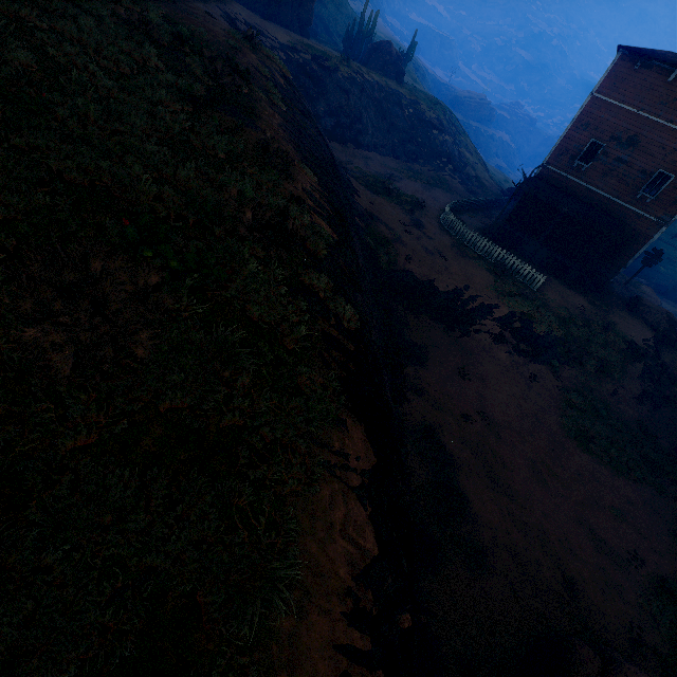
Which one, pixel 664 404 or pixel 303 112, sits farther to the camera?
pixel 664 404

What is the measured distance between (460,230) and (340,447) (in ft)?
68.3

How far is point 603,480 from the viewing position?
12.7 meters

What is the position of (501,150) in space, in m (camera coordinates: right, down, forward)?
(38.11, -43.79, 78.94)

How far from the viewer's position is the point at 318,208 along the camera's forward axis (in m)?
8.48

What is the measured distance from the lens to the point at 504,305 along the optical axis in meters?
17.6

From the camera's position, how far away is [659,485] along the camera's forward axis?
13586 millimetres

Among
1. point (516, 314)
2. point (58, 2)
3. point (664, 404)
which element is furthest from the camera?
point (664, 404)

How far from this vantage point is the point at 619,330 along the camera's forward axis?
19938 millimetres

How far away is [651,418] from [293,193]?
21.2 metres

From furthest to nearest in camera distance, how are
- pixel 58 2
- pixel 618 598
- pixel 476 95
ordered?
pixel 476 95, pixel 618 598, pixel 58 2

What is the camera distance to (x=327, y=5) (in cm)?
5172

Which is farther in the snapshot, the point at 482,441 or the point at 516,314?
the point at 516,314

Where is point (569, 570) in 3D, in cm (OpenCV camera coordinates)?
(649, 652, 950)

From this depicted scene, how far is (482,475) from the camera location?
10.9 metres

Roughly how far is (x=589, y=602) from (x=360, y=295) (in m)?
10.2

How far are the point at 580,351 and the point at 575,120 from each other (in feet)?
47.0

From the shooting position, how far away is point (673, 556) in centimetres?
1116

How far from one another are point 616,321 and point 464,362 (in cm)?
1226

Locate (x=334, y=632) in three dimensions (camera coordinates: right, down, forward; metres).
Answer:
(-0.03, 2.59, 2.99)

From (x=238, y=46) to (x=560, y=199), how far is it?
63.8 feet

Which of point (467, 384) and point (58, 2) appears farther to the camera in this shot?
point (467, 384)

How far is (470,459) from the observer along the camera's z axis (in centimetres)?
1122
